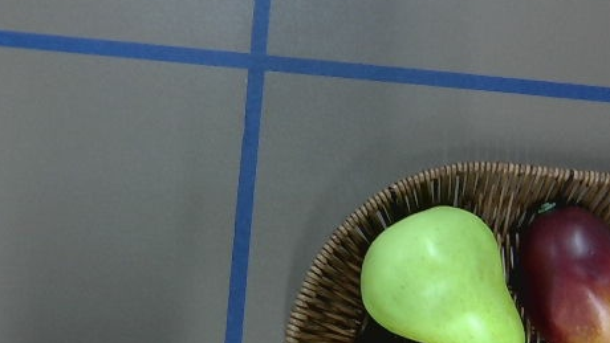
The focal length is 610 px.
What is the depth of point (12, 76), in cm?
36.5
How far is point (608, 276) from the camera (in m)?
0.307
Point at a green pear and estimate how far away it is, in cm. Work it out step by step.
Pixel: (434, 280)
Endpoints: (373, 317), (505, 275)
Size in pixels = sqrt((505 - 373)^2 + (317 - 275)^2) = 139 px
Physical size ≈ 6.9 cm
Distance = focal length * physical size / size in pixels = 610 * 6.9 / 139 = 30.3 cm
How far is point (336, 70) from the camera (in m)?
0.380
